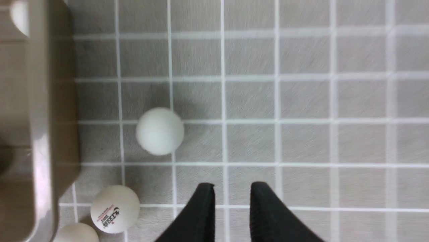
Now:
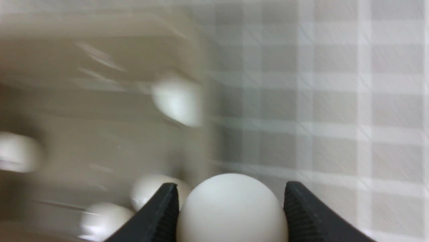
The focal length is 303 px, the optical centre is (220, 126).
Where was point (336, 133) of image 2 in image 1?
[200, 43]
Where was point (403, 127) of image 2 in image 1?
[256, 30]
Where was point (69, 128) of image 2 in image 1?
out of view
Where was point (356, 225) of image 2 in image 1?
[225, 125]
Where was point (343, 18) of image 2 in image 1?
out of view
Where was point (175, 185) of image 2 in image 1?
on the gripper
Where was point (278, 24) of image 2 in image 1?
out of view
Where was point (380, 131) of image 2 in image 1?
[237, 36]
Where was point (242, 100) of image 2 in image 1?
[105, 17]
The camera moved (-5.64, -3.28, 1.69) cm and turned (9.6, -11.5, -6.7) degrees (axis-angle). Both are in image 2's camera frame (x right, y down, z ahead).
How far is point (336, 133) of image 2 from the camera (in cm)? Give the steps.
In image 1: (200, 43)
Lens distortion: small
Corrected for the turn = (200, 43) rotated by (-9.6, 11.5, 6.7) degrees = (267, 97)
Shift in x = 267 − 336 = -69 px
Pixels from centre = 267 − 220 = 47 px
Depth = (focal length × move right − pixels from centre × move ahead) / shift = (303 × (-5.64) − 47 × 1.69) / (-69) = (-1708.92 − 79.43) / (-69) = -1788.35 / (-69) = 25.9 cm
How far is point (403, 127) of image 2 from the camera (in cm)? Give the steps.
In image 1: (256, 30)
Lens distortion: small
Corrected for the turn = (256, 30) rotated by (-9.6, 11.5, 6.7) degrees = (326, 89)
Shift in x = 326 − 403 = -77 px
Pixels from centre = 326 − 220 = 106 px
Depth = (focal length × move right − pixels from centre × move ahead) / shift = (303 × (-5.64) − 106 × 1.69) / (-77) = (-1708.92 − 179.14) / (-77) = -1888.06 / (-77) = 24.5 cm
